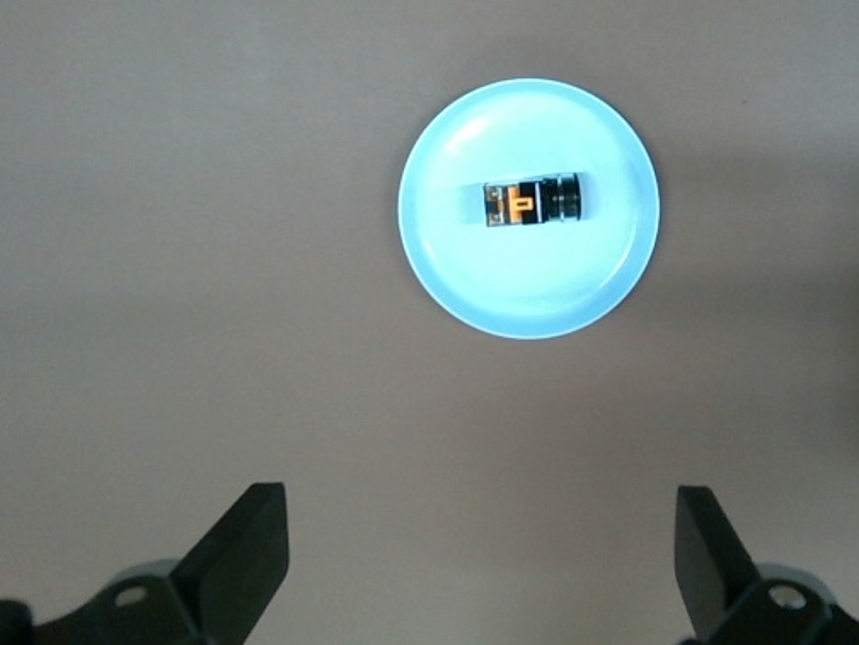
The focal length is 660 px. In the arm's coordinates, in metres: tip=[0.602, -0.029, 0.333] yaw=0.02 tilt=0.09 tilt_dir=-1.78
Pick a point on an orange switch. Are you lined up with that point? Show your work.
Orange switch: pixel (530, 202)
Where the gripper would land: (519, 275)
Error right in the image ≈ 0.011 m
Error up in the image ≈ 0.057 m
Image right, in the arm's axes = (cos(yaw), sin(yaw)) = (cos(0.02), sin(0.02)) = (1.000, 0.020)
Image up, in the arm's axes = (-sin(yaw), cos(yaw)) = (-0.020, 1.000)
Move = error right × image right + error up × image up = 0.011 × (1.000, 0.020) + 0.057 × (-0.020, 1.000) = (0.010, 0.057) m
Goal = tip + move = (0.602, -0.029) + (0.010, 0.057) = (0.612, 0.028) m
Length of the move = √(0.010² + 0.057²) = 0.058 m
Lined up (within 0.02 m)? 0.058 ≥ 0.02, so no
